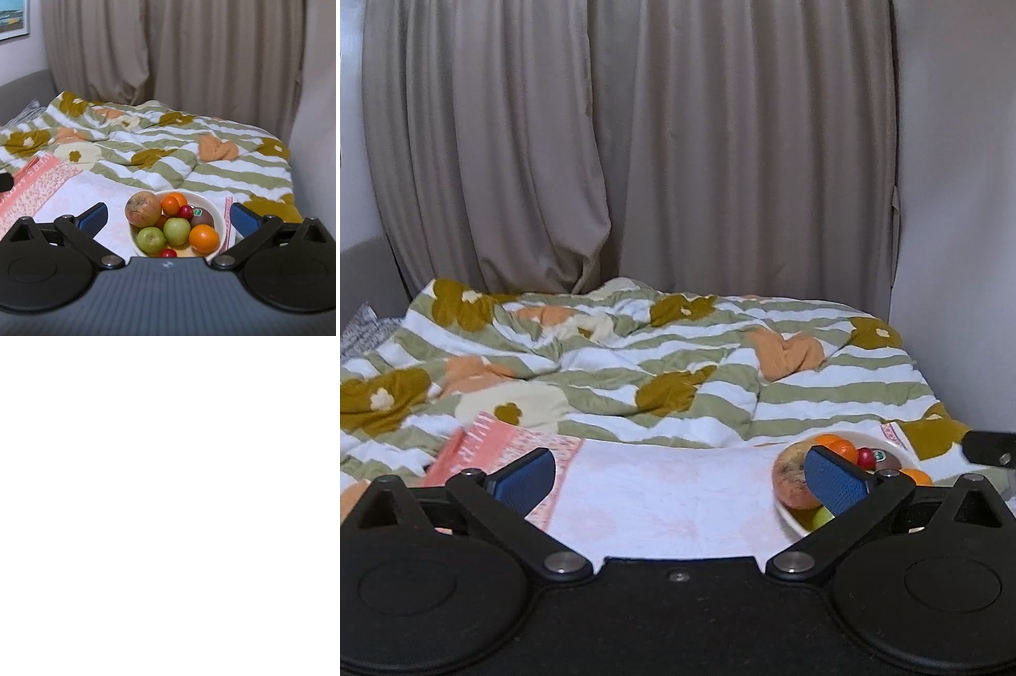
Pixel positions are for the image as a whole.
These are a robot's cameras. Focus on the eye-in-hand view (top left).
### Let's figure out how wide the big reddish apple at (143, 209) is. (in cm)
7.0

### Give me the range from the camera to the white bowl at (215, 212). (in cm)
40.4

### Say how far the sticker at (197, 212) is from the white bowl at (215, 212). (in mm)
52

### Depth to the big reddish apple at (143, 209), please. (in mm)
339

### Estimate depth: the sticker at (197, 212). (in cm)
38.0

